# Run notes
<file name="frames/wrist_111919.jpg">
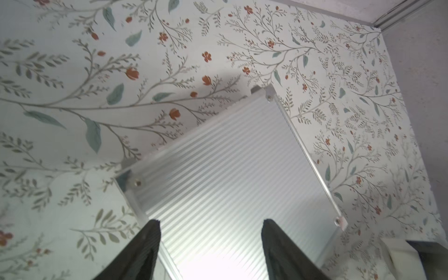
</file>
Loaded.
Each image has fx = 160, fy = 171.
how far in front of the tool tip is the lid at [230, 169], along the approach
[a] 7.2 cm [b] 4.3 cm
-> [a]
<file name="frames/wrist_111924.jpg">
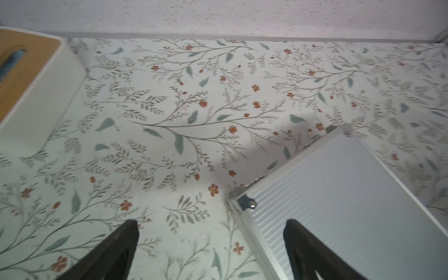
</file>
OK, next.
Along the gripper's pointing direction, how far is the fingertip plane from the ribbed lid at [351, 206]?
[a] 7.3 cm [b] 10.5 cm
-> [a]
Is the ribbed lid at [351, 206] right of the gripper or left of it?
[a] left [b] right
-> [b]
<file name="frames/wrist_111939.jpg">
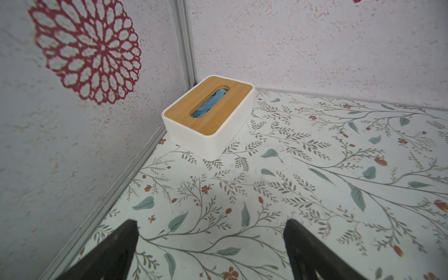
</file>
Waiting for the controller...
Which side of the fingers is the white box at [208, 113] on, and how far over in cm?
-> Left by 1.3 cm
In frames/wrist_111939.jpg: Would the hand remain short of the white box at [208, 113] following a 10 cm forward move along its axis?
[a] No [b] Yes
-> [b]
